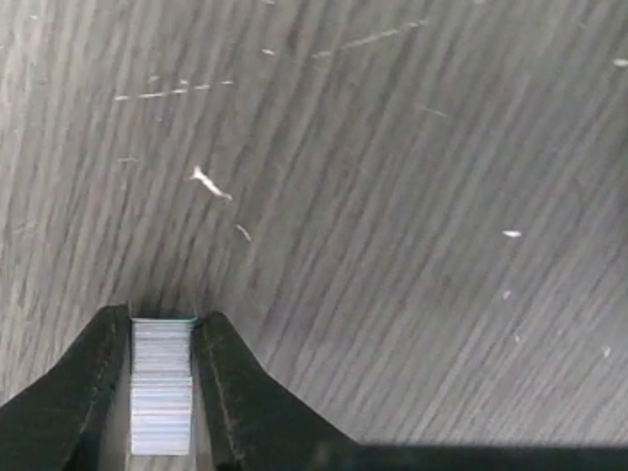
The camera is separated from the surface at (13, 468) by 0.07 meters.
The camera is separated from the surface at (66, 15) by 0.12 meters.
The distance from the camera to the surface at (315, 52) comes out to 0.13 meters.
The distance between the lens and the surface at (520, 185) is 0.15 meters.
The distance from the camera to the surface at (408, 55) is 0.13 meters.
